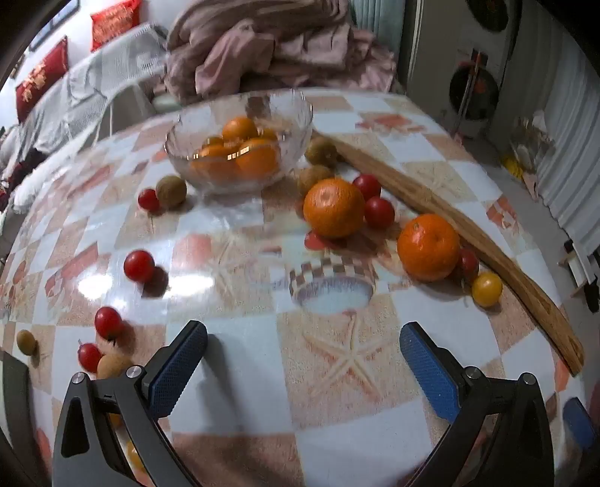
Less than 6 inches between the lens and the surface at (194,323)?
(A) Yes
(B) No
(A) Yes

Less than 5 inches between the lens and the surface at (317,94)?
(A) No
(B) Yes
(A) No

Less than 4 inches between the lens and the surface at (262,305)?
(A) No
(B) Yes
(A) No

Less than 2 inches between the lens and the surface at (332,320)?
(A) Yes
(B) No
(B) No

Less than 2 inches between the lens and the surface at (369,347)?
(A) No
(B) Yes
(A) No

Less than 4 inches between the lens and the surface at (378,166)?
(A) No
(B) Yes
(A) No

